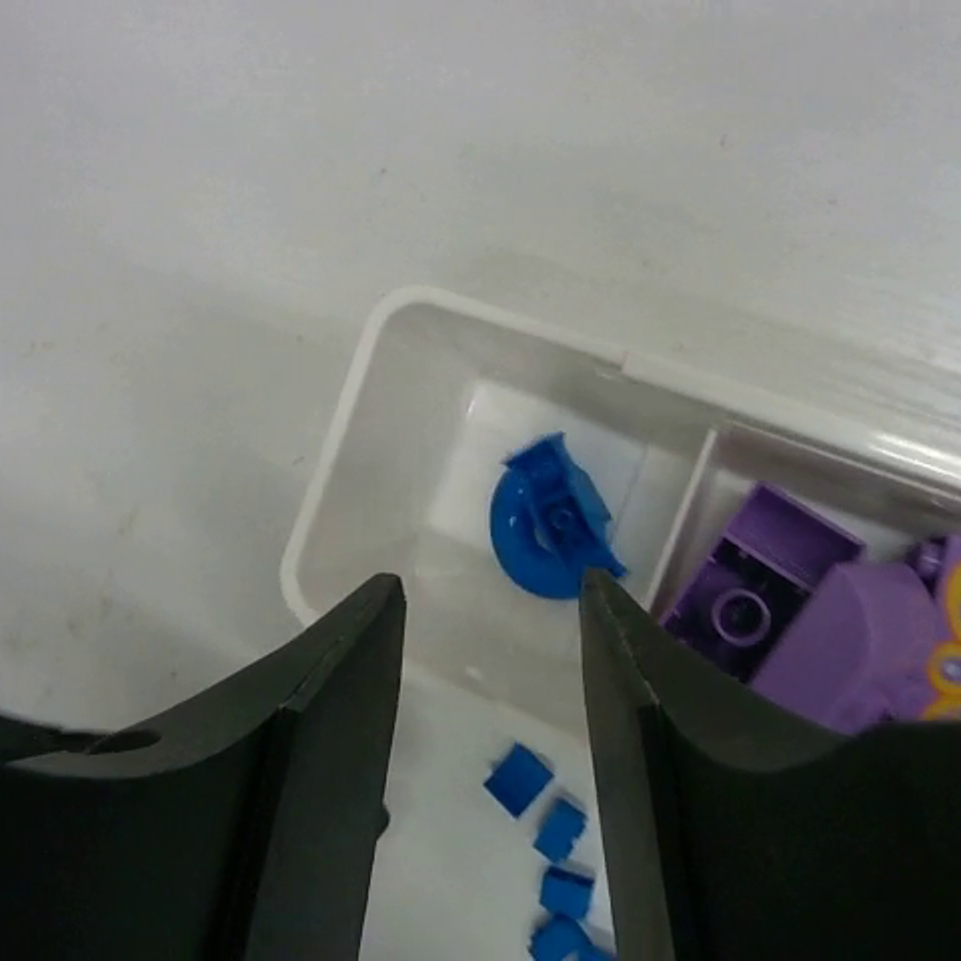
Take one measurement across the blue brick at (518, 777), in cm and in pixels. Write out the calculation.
Physical size ~ 1.9 cm
Endpoints: (498, 802), (536, 758)
Apparent size = sqrt((536 - 498)**2 + (802 - 758)**2) = 58 px
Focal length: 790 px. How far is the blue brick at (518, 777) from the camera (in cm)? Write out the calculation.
Depth = focal length * physical size / apparent size = 790 * 1.9 / 58 = 25.9 cm
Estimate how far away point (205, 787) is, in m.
0.057
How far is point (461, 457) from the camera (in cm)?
26.8
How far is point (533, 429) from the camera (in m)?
0.260
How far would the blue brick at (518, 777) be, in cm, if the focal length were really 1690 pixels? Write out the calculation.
Depth = focal length * physical size / apparent size = 1690 * 1.9 / 58 = 55.4 cm
